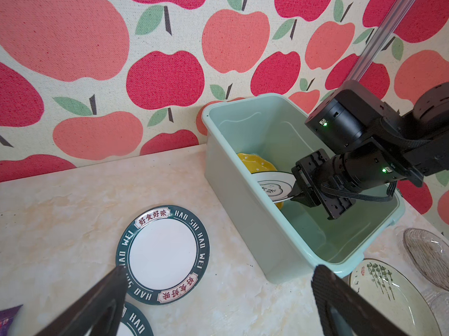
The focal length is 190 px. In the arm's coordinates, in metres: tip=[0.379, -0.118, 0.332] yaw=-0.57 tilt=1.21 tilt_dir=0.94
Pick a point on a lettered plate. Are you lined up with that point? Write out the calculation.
Lettered plate: at (163, 253)
Going straight down, the gripper lands at: (191, 330)
Error right in the picture ≈ -0.069 m
Error up in the picture ≈ 0.117 m
Picture right, in the arm's axes = (cos(yaw), sin(yaw)) = (cos(-0.57), sin(-0.57)) = (0.842, -0.540)
Picture up, in the arm's axes = (-sin(yaw), cos(yaw)) = (0.540, 0.842)
Move = error right × picture right + error up × picture up = -0.069 × (0.842, -0.540) + 0.117 × (0.540, 0.842) = (0.005, 0.136) m
New position = tip + move = (0.379, -0.118) + (0.005, 0.136) = (0.384, 0.018) m
Distance to move = √(0.005² + 0.136²) = 0.136 m
Lined up (within 0.02 m)? 0.136 ≥ 0.02, so no
